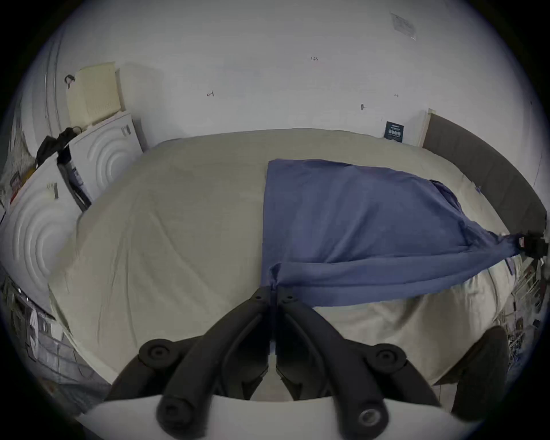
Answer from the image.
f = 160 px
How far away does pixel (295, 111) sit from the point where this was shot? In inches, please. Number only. 33.8
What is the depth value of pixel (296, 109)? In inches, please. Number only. 33.3
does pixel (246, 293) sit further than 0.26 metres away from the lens no
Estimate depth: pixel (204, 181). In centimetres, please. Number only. 41.4
